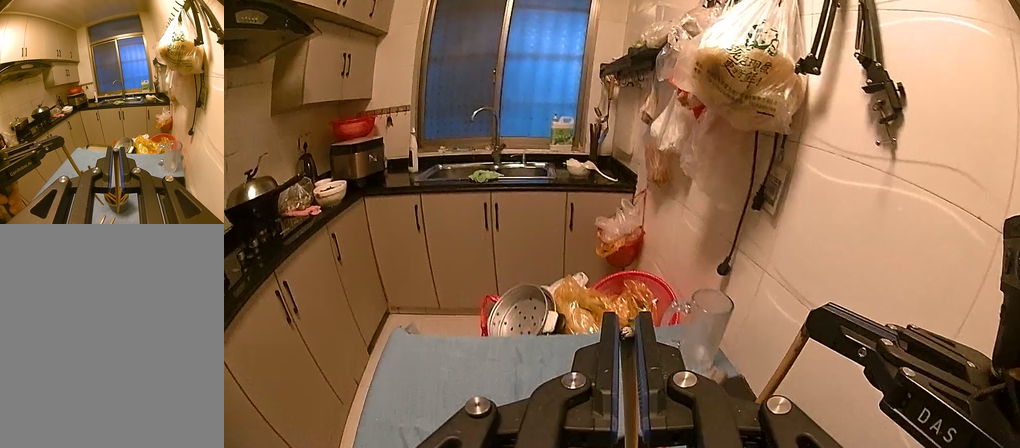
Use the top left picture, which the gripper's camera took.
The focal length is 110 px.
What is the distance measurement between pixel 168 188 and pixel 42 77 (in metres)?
2.066

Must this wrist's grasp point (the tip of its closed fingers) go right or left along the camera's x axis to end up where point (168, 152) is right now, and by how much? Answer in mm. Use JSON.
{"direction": "right", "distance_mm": 238}

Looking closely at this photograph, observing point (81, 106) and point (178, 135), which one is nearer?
point (178, 135)

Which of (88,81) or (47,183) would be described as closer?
(47,183)

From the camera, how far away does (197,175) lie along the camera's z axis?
1.198 feet

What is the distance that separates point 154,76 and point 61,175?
71.59 inches

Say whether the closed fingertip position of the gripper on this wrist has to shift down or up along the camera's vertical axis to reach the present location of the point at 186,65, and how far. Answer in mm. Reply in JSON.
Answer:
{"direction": "up", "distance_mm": 261}

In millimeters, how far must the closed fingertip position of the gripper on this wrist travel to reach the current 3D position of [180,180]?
439

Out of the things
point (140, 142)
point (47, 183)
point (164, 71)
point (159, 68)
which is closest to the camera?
point (47, 183)

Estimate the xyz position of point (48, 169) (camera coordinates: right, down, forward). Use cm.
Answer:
(-79.0, 68.2, 98.9)

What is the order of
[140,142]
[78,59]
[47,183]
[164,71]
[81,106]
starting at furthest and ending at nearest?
[78,59] > [81,106] > [164,71] > [140,142] > [47,183]

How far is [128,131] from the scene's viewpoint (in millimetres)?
1606

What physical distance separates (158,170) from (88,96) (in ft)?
6.662

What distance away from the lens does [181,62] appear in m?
0.360

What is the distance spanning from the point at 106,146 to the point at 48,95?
1.445 meters

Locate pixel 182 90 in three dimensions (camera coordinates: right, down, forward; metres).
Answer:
(0.408, -0.136, 0.510)

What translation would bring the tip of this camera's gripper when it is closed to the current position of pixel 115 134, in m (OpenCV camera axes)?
(0.047, 0.315, 1.576)

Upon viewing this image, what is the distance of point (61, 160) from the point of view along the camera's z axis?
1.222 m

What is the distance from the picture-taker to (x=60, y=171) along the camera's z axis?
50.0 cm

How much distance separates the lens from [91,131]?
1.826 meters

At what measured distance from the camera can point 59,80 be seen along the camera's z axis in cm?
160.7

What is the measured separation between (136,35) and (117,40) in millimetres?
389

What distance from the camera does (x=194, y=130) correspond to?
1.690 feet

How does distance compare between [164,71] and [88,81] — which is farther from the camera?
[88,81]

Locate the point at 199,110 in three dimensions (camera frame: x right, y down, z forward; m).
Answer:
(0.487, -0.025, 0.446)

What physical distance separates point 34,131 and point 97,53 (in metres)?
1.852

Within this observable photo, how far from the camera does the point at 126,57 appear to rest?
1.877 meters
